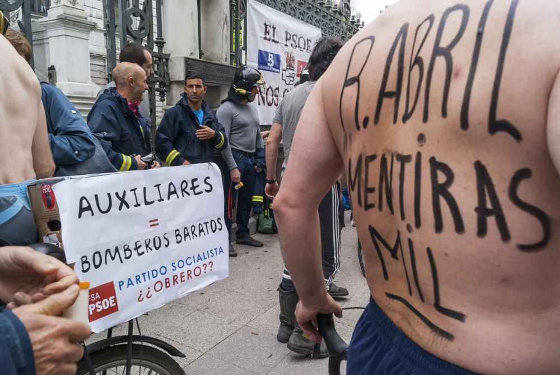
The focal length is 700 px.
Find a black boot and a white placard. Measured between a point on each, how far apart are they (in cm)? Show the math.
Black boot: at (287, 314), depth ≈ 413.6 cm
White placard: at (143, 237), depth ≈ 296.4 cm
Difference in the image plane ≈ 81.7 cm
Depth difference = 413.6 - 296.4 = 117.2 cm
Total distance = √(difference in the image plane² + depth difference²) = √(81.7² + 117.2²) = 142.9 cm
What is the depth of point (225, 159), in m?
5.758
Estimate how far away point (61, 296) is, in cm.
211.2
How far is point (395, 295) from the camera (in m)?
2.311
